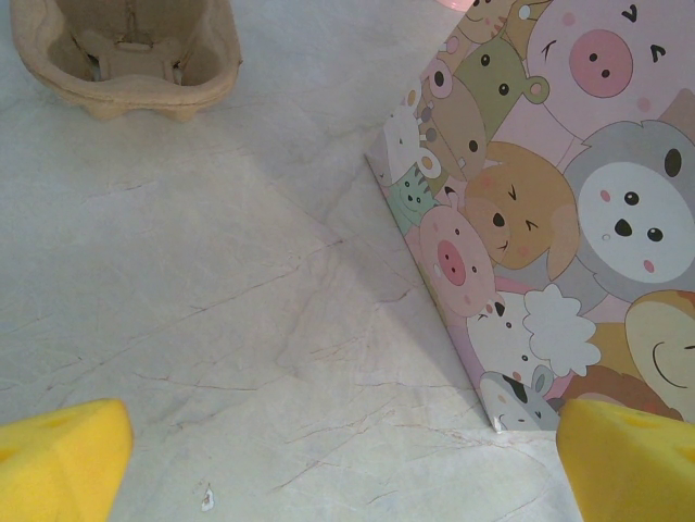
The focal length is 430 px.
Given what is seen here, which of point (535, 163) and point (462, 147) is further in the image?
point (462, 147)

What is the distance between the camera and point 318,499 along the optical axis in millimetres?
217

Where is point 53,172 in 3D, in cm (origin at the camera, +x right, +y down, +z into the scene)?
(-15.4, -4.8, 22.5)

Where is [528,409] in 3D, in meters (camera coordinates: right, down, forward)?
(0.104, 0.081, 0.235)

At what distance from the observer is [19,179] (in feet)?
0.714

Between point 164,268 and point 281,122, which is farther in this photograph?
point 281,122

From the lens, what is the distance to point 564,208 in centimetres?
18.1

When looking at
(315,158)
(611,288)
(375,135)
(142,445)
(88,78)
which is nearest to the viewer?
(611,288)

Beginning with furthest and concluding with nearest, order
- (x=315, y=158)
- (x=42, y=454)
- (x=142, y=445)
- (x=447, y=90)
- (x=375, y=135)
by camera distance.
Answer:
(x=375, y=135) → (x=315, y=158) → (x=447, y=90) → (x=142, y=445) → (x=42, y=454)

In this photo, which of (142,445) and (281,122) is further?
(281,122)

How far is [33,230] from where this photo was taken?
0.212 metres

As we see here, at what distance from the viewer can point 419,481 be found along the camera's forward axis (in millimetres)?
240

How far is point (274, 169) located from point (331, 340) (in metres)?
0.116

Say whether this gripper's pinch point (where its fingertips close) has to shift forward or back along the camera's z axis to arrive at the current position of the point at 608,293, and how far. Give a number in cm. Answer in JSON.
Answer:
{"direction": "forward", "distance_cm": 8.2}

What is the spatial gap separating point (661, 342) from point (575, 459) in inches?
4.21

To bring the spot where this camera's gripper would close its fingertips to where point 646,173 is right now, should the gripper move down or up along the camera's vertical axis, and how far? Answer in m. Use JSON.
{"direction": "up", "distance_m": 0.067}

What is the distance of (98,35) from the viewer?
25.2cm

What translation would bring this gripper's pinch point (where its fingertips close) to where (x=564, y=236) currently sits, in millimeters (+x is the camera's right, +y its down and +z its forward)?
(96, -46, 92)

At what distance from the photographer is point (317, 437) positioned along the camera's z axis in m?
0.228

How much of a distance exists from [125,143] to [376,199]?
0.529 ft

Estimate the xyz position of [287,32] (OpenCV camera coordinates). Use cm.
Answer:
(-4.1, -17.6, 32.5)

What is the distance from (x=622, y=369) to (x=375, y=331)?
0.425ft

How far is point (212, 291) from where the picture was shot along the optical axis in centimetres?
23.4

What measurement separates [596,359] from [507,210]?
0.257 ft

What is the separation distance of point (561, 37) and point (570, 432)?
0.478ft

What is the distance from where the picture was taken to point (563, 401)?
21.2 cm

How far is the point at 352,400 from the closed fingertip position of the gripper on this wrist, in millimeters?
156
